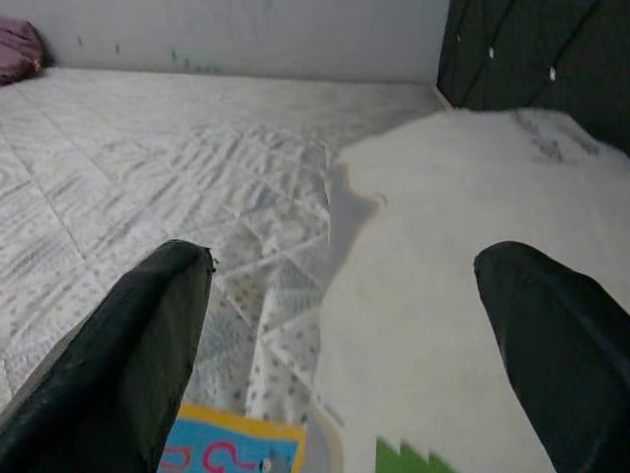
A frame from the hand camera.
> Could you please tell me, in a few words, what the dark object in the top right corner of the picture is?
A dark tufted headboard
> The point at (400, 244) from the pillow at (425, 265), distance, in mm? Just the number.
31
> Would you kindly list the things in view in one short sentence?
There is a bed with a patterned cover, a white pillow, a dark headboard, a purplish cloth, a blue item with a yellow edge, a green jagged shape, a pale wall and two dark gripper fingers.
> Could you estimate how far the pillow at (425, 265) is from the camera, in mm? Just the number.
253
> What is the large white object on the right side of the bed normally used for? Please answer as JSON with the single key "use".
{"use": "supporting the head while resting or sleeping"}
